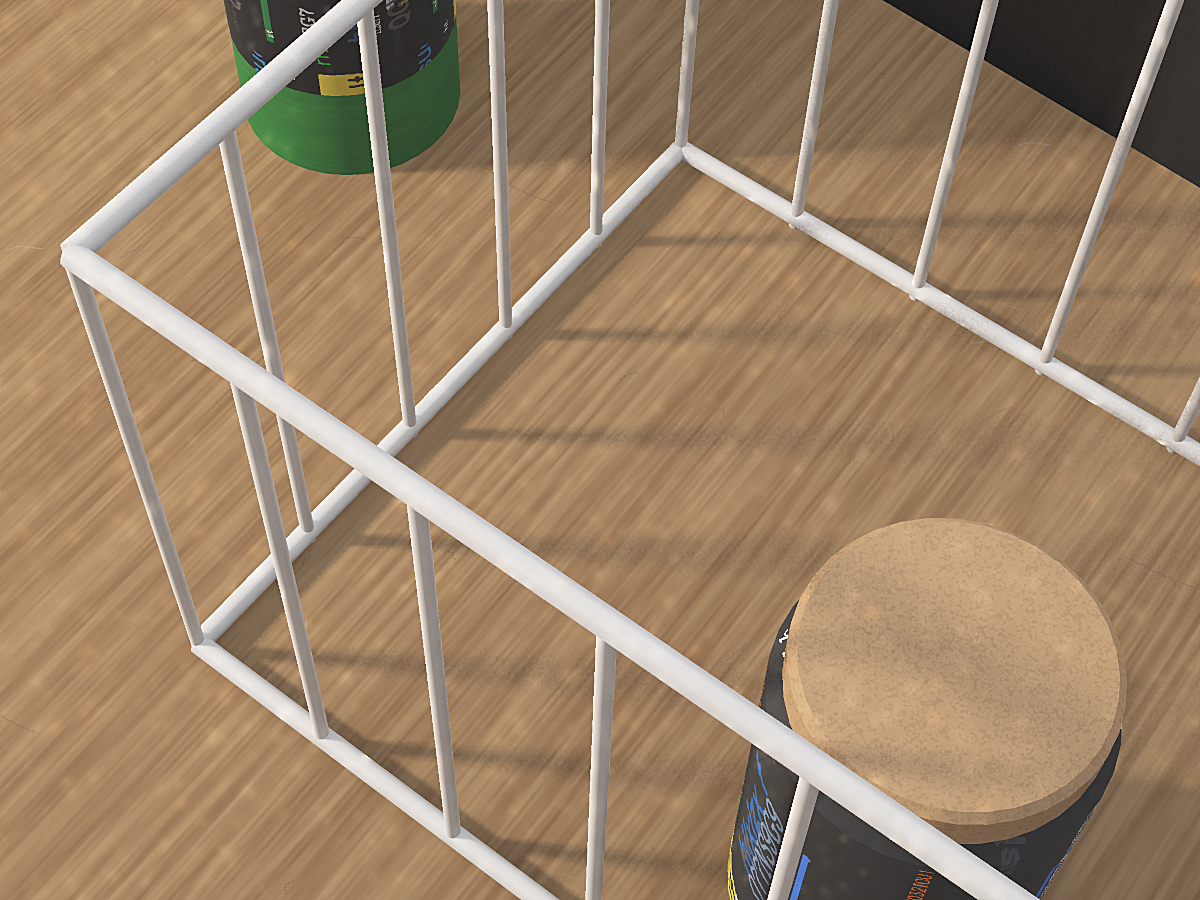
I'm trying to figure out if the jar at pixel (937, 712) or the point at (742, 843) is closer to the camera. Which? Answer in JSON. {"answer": "jar at pixel (937, 712)"}
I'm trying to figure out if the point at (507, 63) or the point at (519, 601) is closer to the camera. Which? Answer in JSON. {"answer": "point at (519, 601)"}
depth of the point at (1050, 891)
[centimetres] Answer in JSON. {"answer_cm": 56.5}
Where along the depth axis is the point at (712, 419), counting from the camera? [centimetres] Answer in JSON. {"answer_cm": 64.5}
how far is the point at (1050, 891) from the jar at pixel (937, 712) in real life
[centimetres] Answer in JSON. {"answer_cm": 15.3}
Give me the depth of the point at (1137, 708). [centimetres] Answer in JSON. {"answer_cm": 59.5}
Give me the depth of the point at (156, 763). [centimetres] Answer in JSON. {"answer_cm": 58.0}
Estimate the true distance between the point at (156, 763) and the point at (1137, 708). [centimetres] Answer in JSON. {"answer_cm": 28.4}
